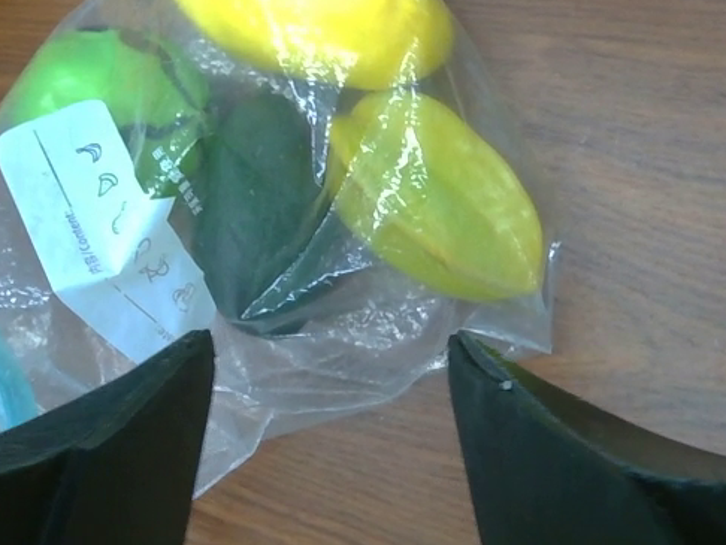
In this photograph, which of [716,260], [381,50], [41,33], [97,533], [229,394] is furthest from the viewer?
[41,33]

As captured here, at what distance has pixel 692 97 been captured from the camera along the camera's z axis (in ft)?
0.74

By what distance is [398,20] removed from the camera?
19.2 cm

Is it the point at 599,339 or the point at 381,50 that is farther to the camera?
the point at 599,339

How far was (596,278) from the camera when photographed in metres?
0.24

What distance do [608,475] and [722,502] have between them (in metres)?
0.02

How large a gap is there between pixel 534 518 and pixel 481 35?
0.21 m

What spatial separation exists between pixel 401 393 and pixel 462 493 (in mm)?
50

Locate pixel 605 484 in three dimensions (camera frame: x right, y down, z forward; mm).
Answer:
(26, 23, 65)

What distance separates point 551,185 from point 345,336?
0.11 meters

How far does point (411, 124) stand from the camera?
0.644 ft

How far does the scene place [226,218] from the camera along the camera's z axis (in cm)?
19.7

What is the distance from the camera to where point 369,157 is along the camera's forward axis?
0.641 feet

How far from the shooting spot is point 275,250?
0.20 meters

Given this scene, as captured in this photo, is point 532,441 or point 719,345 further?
point 719,345

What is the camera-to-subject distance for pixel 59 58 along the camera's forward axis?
0.21m

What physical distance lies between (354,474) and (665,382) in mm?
135

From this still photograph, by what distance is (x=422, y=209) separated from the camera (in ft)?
0.66

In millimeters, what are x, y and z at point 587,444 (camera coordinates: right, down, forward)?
(29, 22, 77)

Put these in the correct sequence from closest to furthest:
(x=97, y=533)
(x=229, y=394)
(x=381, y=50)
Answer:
(x=97, y=533), (x=381, y=50), (x=229, y=394)

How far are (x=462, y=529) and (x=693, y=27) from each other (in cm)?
22.1

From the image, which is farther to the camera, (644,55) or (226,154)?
(644,55)

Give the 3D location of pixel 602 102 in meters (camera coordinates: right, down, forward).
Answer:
(0.093, -0.067, 0.233)
